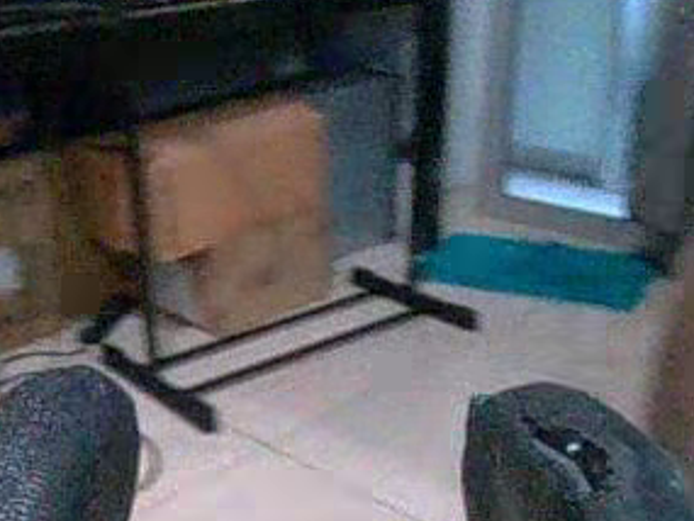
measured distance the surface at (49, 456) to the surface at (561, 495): 1.6 inches.
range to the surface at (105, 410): 3.5 inches.
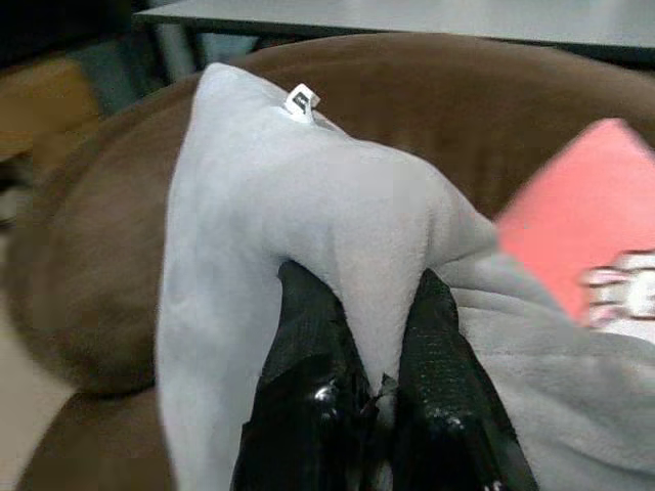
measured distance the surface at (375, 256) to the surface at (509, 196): 16.8 inches.
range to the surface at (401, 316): 2.5 inches.
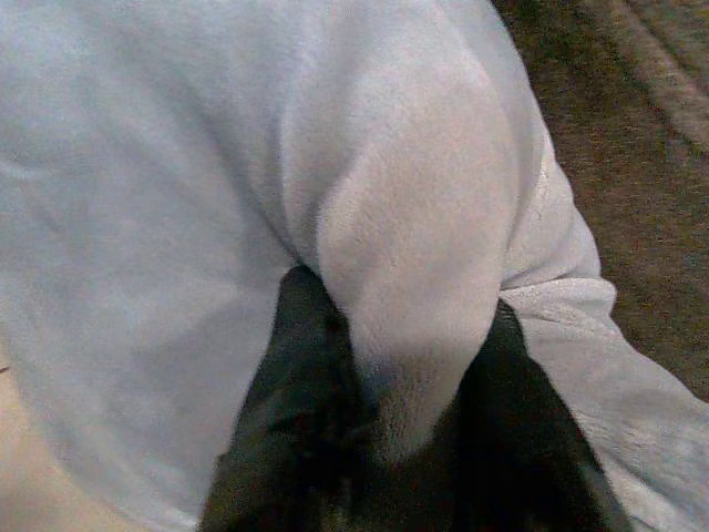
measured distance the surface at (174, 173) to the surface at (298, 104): 1.6 inches.
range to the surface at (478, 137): 2.4 inches.
